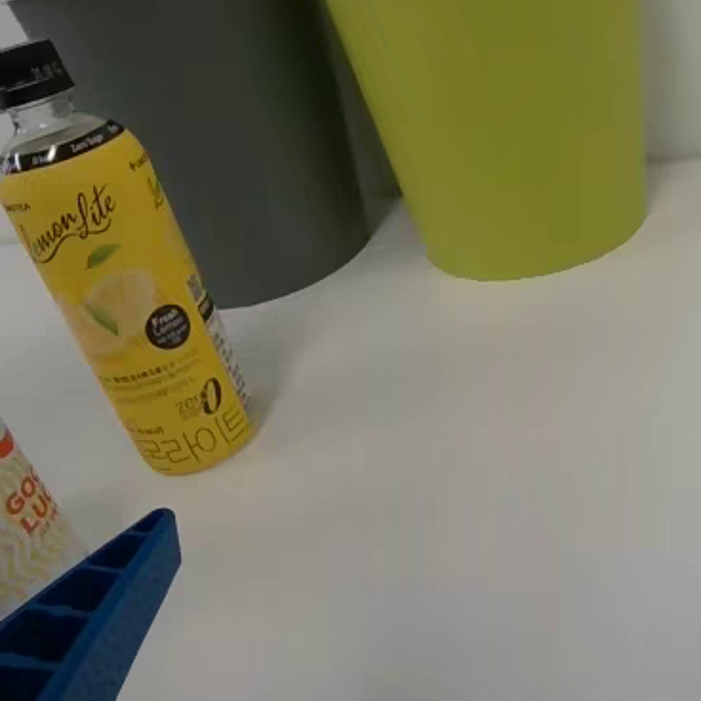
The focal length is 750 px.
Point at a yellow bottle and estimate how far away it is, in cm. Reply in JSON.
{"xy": [90, 214], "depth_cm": 30.8}
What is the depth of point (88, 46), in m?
0.428
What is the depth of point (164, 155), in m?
0.468
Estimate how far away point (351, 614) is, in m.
0.274
